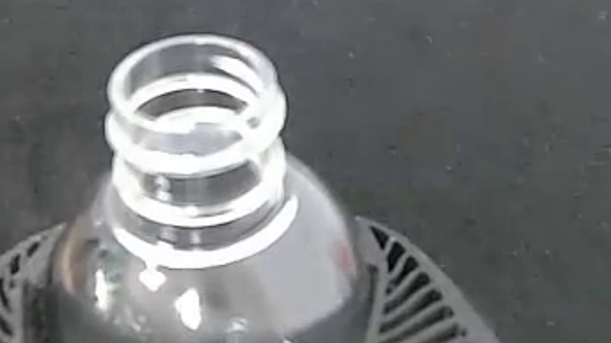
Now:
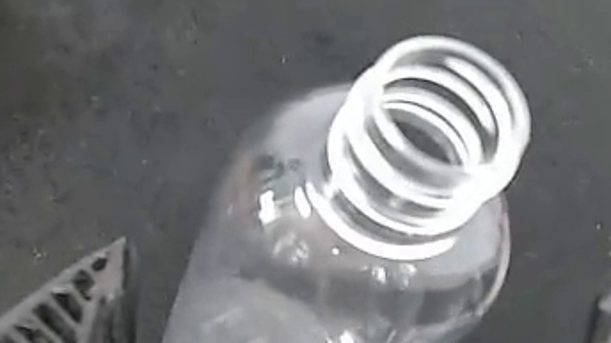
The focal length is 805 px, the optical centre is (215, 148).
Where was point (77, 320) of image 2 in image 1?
on the gripper
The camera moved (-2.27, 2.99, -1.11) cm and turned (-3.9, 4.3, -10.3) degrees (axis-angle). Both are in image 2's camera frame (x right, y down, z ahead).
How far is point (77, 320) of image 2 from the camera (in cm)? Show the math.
Match in image 1: it moves with the camera, so can't triangulate
Estimated depth ≈ 11.0 cm
